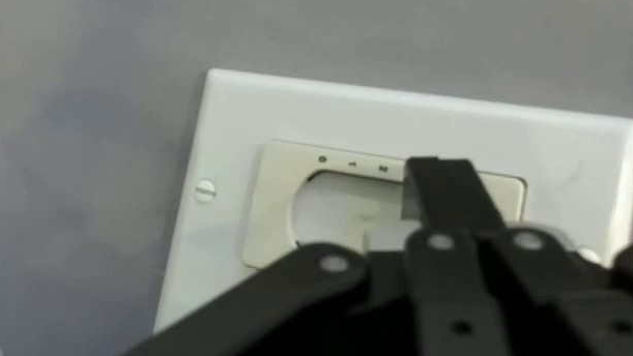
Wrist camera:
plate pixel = x=423, y=123
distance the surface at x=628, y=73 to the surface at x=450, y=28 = 1.7 in
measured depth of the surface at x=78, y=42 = 9.2 in
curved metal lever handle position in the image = Not found
